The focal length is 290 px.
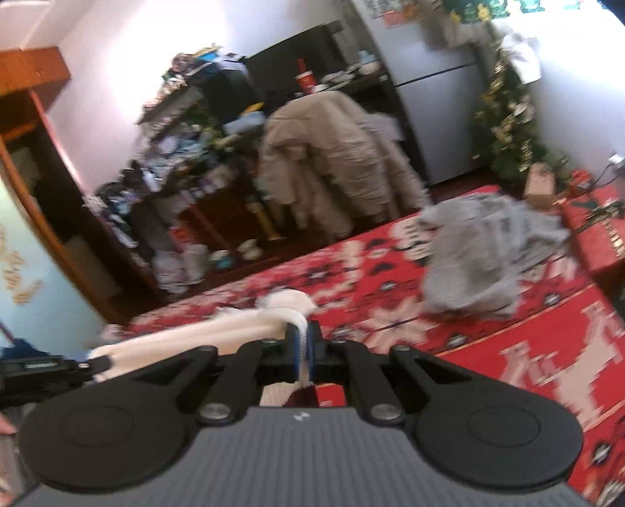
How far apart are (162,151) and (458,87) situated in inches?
78.57

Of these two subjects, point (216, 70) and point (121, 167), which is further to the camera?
point (121, 167)

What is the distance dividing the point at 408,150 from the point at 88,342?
7.390 ft

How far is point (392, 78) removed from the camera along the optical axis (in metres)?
1.12

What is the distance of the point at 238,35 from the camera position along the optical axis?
148.6 centimetres

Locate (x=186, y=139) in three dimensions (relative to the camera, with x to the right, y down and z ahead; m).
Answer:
(-0.812, -0.833, 1.800)

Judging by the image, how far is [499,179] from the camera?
3.881 ft

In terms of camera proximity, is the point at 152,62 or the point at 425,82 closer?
the point at 425,82

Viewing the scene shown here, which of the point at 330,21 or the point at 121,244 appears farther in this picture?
the point at 121,244

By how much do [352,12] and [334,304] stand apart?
4.707 feet

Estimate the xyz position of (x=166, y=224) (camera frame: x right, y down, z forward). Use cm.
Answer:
(-118.3, -29.6, 233.3)

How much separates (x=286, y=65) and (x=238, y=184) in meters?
0.83

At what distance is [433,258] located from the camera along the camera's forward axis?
0.36 m

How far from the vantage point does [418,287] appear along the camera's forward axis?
37.0 cm

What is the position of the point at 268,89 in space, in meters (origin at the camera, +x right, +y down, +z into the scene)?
(-0.214, -1.076, 1.608)

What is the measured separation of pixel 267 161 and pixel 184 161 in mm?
874

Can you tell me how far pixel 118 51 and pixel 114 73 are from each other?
0.641 feet

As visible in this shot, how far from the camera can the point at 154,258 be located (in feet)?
7.15

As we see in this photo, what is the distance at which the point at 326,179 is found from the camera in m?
1.15

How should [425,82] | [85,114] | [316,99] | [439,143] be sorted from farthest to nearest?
[85,114], [439,143], [425,82], [316,99]

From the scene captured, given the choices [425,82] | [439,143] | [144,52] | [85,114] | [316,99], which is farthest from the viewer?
[85,114]

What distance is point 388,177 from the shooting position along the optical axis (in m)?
1.02

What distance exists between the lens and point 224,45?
60.25 inches
